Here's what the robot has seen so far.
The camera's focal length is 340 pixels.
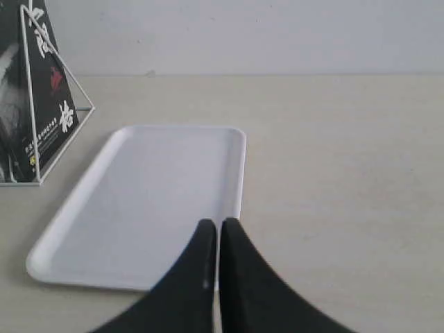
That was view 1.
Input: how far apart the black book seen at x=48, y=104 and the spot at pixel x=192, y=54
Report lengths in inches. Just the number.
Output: 11.4
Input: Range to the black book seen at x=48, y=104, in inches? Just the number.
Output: 18.1
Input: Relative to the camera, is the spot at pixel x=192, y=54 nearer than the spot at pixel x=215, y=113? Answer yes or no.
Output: no
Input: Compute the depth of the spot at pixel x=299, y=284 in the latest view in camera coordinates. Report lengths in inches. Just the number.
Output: 12.0
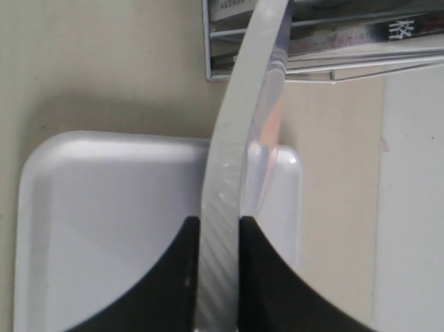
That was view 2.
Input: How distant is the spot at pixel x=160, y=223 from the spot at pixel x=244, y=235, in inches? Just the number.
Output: 6.7
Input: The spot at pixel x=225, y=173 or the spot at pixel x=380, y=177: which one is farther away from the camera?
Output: spot at pixel x=380, y=177
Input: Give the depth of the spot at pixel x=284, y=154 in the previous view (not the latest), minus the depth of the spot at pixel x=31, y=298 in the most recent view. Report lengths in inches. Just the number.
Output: 10.0
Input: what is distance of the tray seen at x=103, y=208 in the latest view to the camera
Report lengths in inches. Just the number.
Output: 9.2
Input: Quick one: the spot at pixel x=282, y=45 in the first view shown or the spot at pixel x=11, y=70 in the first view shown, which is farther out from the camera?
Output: spot at pixel x=282, y=45 in the first view shown
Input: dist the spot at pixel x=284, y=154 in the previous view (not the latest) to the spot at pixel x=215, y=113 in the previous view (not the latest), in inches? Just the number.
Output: 5.9
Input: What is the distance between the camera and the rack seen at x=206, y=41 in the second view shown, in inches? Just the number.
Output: 11.2
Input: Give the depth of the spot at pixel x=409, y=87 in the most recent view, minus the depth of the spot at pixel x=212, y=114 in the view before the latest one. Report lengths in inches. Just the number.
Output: -3.4
